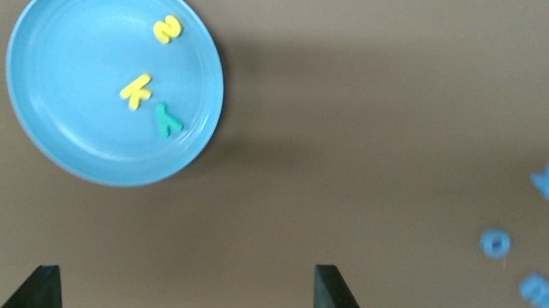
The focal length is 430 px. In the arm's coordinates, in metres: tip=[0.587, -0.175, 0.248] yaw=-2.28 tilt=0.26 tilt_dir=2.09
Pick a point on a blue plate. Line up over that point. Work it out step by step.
Blue plate: at (83, 41)
Where the gripper would land: (228, 91)
Error right in the image ~ -0.130 m
Error up in the image ~ 0.049 m
Image right, in the arm's axes = (cos(yaw), sin(yaw)) = (cos(-2.28), sin(-2.28)) = (-0.651, -0.759)
Image up, in the arm's axes = (-sin(yaw), cos(yaw)) = (0.759, -0.651)
Move = error right * image right + error up * image up = -0.130 * (-0.651, -0.759) + 0.049 * (0.759, -0.651) = (0.122, 0.067) m
Goal = tip + move = (0.587, -0.175) + (0.122, 0.067) = (0.709, -0.108) m
Distance to move = sqrt(0.122**2 + 0.067**2) = 0.139 m
Lined up before moving (within 0.02 m)? 0.139 >= 0.02, so no
